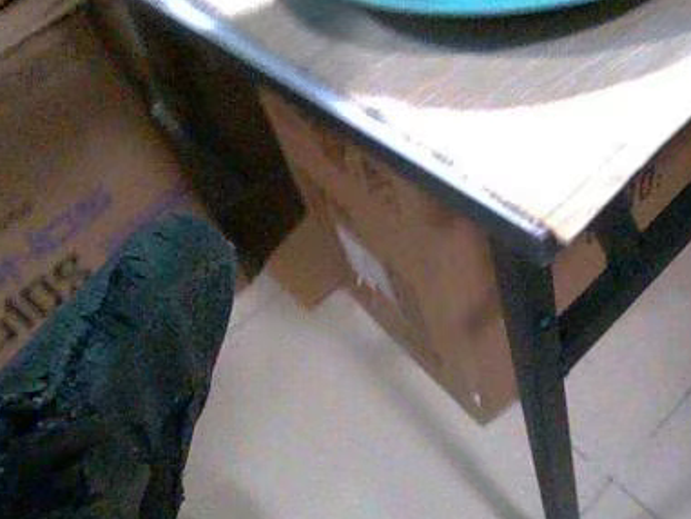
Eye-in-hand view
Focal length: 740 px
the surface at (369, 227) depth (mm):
756
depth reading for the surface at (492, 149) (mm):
251
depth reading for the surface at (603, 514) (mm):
789
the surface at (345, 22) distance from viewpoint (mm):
327
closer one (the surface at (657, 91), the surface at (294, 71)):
surface at (657, 91)
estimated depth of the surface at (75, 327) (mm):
72
